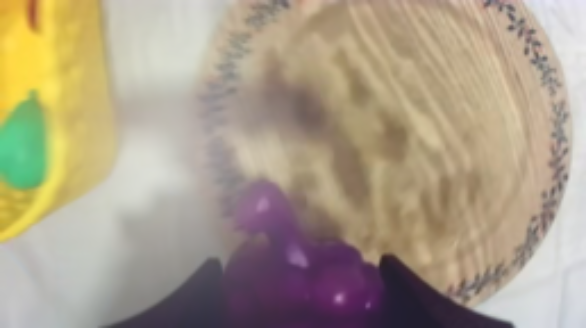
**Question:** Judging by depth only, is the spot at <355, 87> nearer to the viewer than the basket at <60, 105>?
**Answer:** No

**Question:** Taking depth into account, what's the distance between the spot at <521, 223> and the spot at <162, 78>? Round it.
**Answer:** Somewhere around 35 centimetres.

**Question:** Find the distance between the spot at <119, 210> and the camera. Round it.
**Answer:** Approximately 29 centimetres.

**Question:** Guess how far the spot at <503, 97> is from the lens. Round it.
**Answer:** Roughly 24 centimetres.

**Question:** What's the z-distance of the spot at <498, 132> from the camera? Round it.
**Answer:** It's roughly 25 centimetres from the lens.

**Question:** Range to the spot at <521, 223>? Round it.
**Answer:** Around 25 centimetres.

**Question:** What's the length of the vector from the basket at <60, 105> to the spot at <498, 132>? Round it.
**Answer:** Somewhere around 32 centimetres.

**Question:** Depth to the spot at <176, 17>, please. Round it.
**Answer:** The depth is 26 centimetres.

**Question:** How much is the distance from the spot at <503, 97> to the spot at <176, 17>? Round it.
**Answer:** It's about 29 centimetres.

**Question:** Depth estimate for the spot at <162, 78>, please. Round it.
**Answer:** I'd say 27 centimetres.

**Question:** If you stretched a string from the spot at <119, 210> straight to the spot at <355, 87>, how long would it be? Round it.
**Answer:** The distance is about 24 centimetres.

